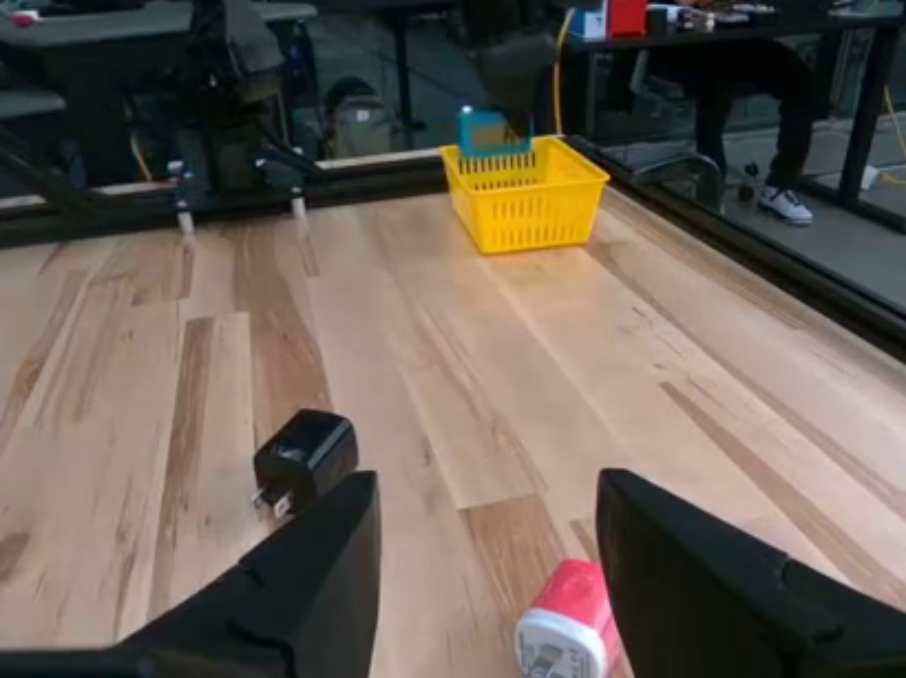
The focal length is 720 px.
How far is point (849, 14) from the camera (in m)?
3.143
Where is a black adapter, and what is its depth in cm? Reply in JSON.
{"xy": [303, 460], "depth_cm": 30.9}
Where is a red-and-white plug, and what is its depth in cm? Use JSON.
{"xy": [564, 641], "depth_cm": 22.1}
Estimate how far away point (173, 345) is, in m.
0.492
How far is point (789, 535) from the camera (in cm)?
29.5
